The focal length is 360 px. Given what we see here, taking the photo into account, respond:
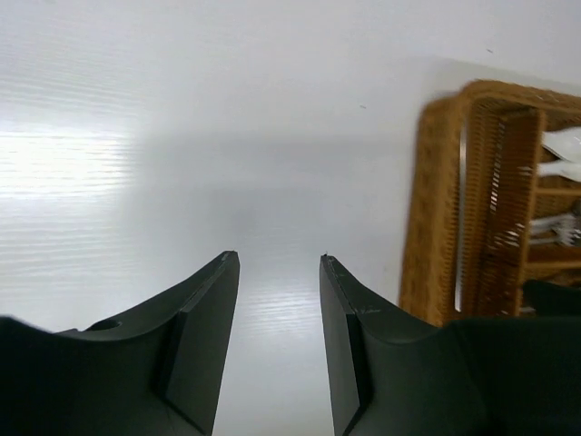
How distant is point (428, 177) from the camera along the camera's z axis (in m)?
0.363

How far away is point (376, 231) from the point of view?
15.00 inches

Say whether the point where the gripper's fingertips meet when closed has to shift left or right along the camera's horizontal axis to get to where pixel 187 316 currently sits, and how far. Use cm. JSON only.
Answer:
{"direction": "left", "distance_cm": 1.8}

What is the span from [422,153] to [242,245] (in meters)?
0.210

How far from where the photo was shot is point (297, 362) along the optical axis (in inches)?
14.45

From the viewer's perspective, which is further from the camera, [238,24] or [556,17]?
[556,17]

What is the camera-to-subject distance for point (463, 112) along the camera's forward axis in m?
0.322

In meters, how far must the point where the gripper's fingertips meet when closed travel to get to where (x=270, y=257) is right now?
0.191

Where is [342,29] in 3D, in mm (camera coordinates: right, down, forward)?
(49, -181, 334)

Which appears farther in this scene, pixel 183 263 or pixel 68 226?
pixel 183 263

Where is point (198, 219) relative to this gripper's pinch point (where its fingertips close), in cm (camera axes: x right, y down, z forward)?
(-7.4, -1.8, 15.9)

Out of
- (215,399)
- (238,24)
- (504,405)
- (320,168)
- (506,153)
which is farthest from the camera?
(506,153)

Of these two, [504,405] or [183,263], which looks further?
[183,263]

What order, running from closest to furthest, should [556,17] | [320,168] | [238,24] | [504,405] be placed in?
1. [504,405]
2. [238,24]
3. [320,168]
4. [556,17]

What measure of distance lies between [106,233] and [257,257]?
0.422ft

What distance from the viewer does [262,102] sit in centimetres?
31.5

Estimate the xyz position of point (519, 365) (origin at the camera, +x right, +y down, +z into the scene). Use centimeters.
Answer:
(2.0, 1.3, 3.1)

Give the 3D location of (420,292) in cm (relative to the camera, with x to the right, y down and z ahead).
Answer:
(13.5, 7.3, 36.8)

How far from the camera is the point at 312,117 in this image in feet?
1.100

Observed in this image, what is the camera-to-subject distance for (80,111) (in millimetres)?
264

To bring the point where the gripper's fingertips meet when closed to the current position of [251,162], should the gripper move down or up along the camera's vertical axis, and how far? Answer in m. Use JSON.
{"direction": "up", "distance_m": 0.069}

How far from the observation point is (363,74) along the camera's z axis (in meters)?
0.349

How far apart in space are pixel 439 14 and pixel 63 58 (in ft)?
1.172

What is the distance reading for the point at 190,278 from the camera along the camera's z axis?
0.112 meters

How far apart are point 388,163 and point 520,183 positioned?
153 millimetres

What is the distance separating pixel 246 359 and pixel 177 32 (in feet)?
0.967

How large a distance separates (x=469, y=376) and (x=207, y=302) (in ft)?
0.264
